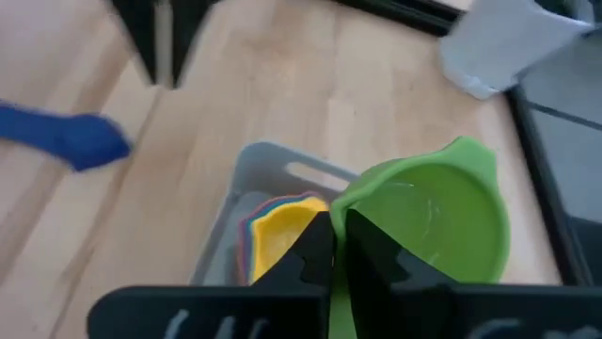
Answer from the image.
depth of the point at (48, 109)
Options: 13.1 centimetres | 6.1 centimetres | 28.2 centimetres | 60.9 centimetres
28.2 centimetres
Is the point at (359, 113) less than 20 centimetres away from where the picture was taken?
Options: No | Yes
No
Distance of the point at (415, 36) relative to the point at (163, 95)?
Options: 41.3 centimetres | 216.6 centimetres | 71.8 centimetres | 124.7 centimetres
41.3 centimetres
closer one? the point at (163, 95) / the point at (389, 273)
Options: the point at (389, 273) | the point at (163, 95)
the point at (389, 273)
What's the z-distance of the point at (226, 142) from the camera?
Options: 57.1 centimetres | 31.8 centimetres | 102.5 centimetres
31.8 centimetres
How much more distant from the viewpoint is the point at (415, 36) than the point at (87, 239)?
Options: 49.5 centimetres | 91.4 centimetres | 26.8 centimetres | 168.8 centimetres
26.8 centimetres
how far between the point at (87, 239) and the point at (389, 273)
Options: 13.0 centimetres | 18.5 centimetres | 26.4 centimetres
26.4 centimetres
